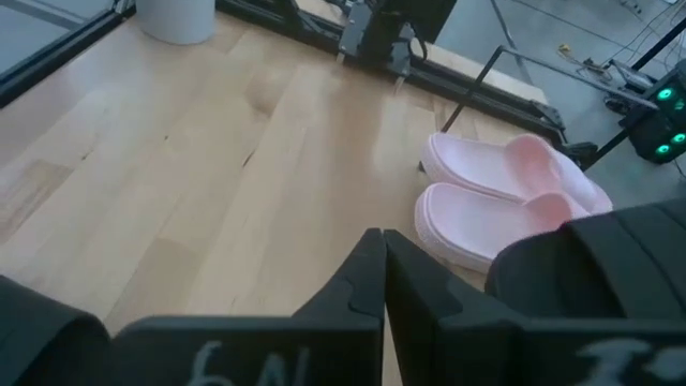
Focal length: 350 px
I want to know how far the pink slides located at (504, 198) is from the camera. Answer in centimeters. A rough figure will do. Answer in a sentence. The distance from the camera to the pink slides located at (504, 198) is 38 centimeters.
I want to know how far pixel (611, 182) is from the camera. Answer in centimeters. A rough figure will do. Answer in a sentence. The distance from the camera to pixel (611, 182) is 224 centimeters.
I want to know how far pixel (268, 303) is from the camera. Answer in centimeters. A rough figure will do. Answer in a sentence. The distance from the camera to pixel (268, 303) is 30 centimeters.
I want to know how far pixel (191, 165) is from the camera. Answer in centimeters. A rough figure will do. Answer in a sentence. The distance from the camera to pixel (191, 165) is 37 centimeters.
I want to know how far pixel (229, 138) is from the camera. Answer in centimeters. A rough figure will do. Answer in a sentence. The distance from the camera to pixel (229, 138) is 40 centimeters.
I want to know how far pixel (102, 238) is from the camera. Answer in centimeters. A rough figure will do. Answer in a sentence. The distance from the camera to pixel (102, 238) is 29 centimeters.
